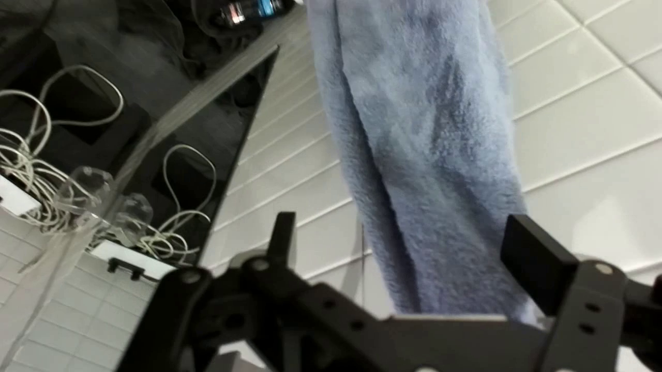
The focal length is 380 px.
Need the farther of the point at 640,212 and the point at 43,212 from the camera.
The point at 43,212 is deeper.
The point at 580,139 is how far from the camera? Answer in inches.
The depth is 10.0in.
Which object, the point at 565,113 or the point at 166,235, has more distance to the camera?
The point at 166,235 sits farther back.
